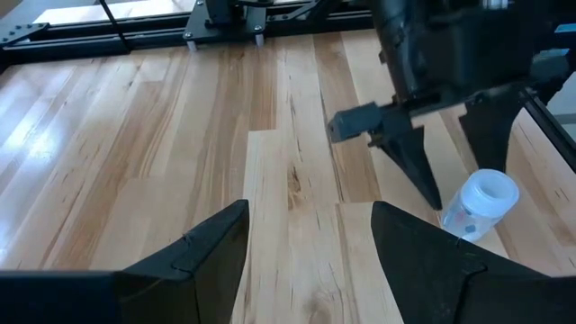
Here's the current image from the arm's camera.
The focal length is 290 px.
The gripper needs to line up with the white cap; what side-to-side move does that take? Give it in millimeters. Roughly is fine.
Answer: right by 135
If the end effector travels 60 millimeters straight along where it's pointed, does it stop short of the white cap? Return a boolean.
Answer: true
